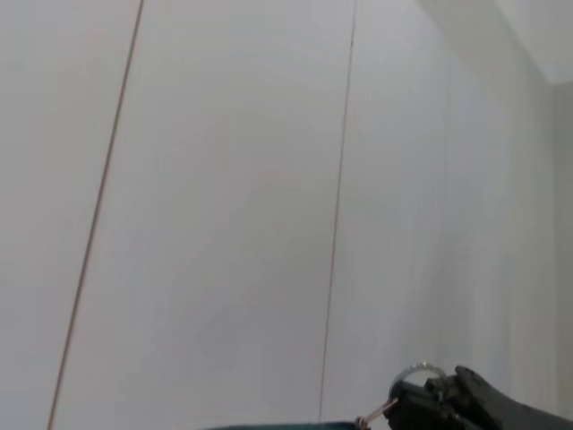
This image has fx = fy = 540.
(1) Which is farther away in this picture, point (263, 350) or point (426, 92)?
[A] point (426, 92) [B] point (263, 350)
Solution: A
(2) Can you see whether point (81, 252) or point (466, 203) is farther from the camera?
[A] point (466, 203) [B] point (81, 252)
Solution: A
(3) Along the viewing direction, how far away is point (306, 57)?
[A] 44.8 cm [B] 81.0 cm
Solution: B
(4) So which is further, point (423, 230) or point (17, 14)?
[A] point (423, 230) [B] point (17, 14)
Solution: A
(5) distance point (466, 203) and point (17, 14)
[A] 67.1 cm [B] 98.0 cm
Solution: B
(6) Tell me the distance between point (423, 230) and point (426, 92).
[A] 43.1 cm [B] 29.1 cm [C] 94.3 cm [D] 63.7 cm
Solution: B
